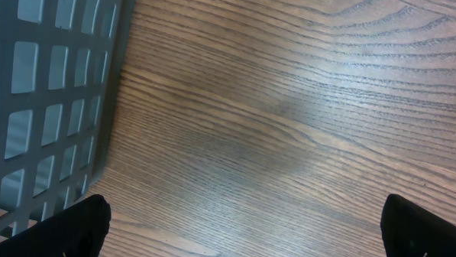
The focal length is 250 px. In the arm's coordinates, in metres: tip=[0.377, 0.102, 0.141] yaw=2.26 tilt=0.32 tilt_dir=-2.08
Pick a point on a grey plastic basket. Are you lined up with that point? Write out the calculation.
Grey plastic basket: pixel (58, 22)
Spot straight below the gripper: (258, 133)
Gap right in the picture ≈ -0.115 m
Gap up in the picture ≈ 0.083 m
Picture right, in the arm's axes = (cos(yaw), sin(yaw)) = (cos(2.26), sin(2.26)) = (-0.636, 0.772)
Picture up, in the arm's axes = (-sin(yaw), cos(yaw)) = (-0.772, -0.636)
Move = gap right × picture right + gap up × picture up = -0.115 × (-0.636, 0.772) + 0.083 × (-0.772, -0.636) = (0.009, -0.142) m
Goal = tip + move = (0.377, 0.102) + (0.009, -0.142) = (0.386, -0.040) m
Length of the move = √(0.009² + (-0.142)²) = 0.142 m
Lined up (within 0.02 m)? 0.142 ≥ 0.02, so no
